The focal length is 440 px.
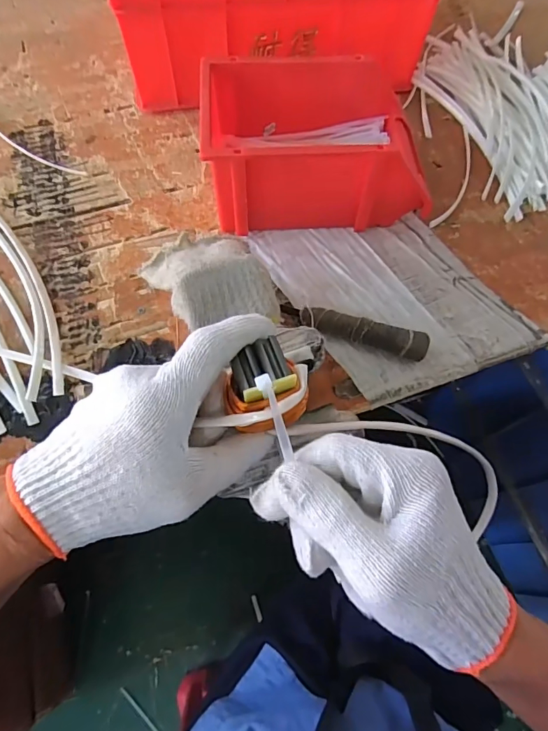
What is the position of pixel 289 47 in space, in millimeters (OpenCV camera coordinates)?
(20, -409, 566)

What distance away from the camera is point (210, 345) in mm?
234

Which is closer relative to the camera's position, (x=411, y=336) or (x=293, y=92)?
(x=411, y=336)

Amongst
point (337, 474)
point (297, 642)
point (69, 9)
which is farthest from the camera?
point (69, 9)

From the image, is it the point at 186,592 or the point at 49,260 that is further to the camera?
the point at 186,592

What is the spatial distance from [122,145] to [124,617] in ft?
3.216

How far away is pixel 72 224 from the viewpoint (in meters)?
0.523

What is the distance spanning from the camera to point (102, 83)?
638 millimetres

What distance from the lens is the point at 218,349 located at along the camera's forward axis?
0.777 ft

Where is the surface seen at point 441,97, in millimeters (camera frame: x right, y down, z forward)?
(243, -389, 639)

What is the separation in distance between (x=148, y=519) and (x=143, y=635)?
96.0 centimetres

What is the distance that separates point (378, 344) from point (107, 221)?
0.350 metres

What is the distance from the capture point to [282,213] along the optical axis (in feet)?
1.659

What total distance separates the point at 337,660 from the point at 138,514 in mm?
363

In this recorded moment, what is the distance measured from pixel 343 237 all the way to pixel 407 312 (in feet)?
0.396

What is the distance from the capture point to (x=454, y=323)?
0.478 m

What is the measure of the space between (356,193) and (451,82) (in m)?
0.332

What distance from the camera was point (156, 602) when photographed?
3.371 ft

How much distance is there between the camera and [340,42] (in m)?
0.577

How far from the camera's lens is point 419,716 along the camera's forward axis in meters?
0.408

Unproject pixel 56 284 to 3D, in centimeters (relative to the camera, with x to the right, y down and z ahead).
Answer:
(-23.8, -8.9, 48.4)

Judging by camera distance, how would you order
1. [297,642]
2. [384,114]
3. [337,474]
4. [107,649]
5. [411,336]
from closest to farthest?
[337,474], [411,336], [297,642], [384,114], [107,649]

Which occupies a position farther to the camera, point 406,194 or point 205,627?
point 205,627
